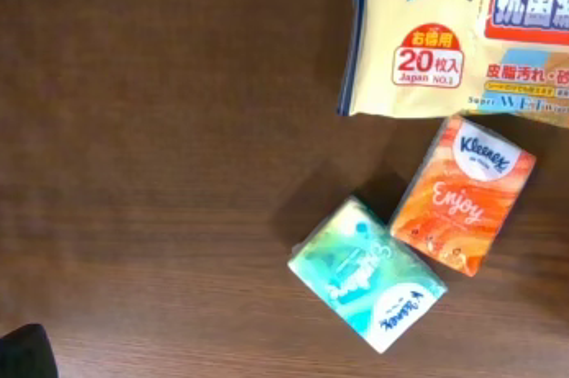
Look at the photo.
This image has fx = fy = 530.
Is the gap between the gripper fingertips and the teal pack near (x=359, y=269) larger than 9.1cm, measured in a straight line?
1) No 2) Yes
2

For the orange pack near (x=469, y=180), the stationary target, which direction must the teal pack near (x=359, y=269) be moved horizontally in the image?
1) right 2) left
1

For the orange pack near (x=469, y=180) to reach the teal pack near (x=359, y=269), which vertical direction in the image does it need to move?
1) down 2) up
1

